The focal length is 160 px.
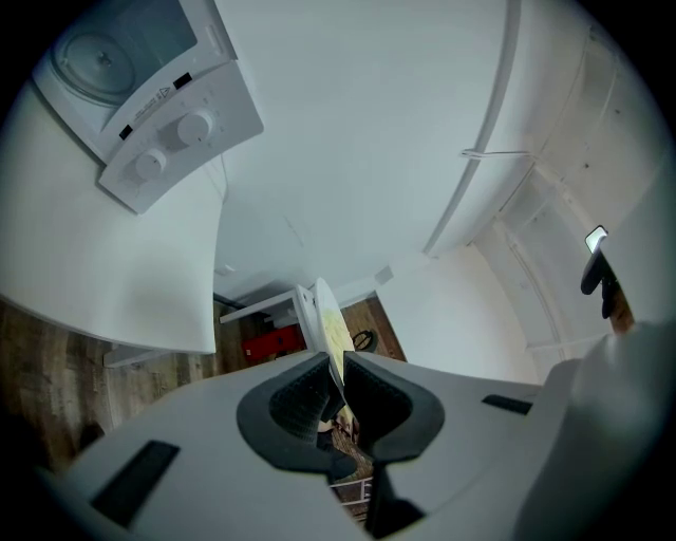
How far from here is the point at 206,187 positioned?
0.376 metres

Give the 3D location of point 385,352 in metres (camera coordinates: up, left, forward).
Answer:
(-0.954, -0.585, 1.816)

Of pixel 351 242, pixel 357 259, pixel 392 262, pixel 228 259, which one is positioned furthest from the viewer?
pixel 392 262

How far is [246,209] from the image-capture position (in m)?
0.667

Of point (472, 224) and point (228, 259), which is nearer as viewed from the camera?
point (228, 259)

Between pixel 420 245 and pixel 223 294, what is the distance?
6.696ft

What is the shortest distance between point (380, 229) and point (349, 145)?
0.712m

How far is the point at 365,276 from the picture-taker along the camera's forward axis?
6.297 ft

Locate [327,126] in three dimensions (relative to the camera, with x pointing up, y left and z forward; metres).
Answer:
(0.559, 0.035, 0.475)

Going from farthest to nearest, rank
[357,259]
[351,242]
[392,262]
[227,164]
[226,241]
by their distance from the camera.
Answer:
[392,262] > [357,259] > [351,242] > [226,241] > [227,164]

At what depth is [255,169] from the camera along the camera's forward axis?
1.731 ft

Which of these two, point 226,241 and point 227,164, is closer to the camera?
point 227,164

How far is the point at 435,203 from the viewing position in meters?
1.103

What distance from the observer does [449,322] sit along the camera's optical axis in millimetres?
1731

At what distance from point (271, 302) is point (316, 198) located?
81.7 cm

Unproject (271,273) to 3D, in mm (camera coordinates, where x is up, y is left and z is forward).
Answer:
(13, 503, 1186)

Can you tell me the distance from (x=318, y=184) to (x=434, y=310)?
6.348 feet

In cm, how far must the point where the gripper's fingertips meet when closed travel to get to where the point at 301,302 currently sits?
109.1

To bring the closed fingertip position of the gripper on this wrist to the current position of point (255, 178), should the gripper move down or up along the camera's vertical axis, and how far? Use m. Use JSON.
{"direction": "up", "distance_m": 0.450}

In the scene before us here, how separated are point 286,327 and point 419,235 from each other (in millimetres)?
1532

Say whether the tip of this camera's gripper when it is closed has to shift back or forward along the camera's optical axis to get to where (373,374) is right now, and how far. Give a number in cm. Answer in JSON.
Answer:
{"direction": "back", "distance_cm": 3.4}

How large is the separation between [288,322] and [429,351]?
177.6 cm

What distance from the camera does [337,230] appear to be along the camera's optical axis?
1038 millimetres

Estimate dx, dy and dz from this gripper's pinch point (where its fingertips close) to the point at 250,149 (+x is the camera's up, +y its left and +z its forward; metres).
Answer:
(0.511, 0.323, 0.346)

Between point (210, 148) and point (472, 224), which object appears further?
point (472, 224)

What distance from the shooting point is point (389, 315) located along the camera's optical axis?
1886mm

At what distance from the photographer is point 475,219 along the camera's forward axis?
145.0 cm
